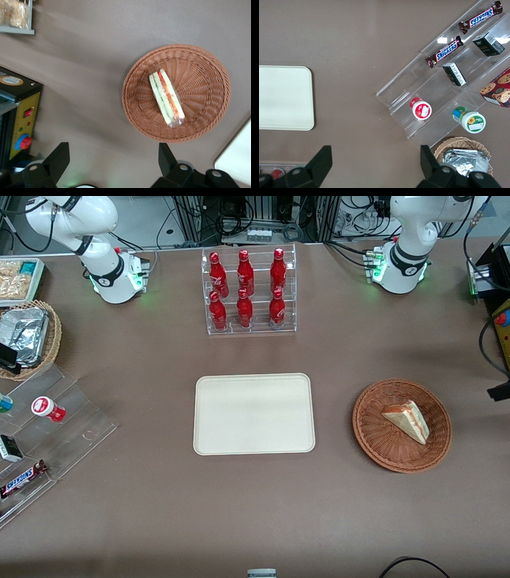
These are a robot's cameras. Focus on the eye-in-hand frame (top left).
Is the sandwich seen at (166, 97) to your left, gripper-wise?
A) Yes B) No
B) No
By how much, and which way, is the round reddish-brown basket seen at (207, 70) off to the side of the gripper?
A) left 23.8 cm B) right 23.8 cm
B) right 23.8 cm
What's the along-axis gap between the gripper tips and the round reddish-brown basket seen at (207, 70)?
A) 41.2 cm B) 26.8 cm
B) 26.8 cm
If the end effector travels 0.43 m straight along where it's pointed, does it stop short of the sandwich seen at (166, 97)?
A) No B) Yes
A) No
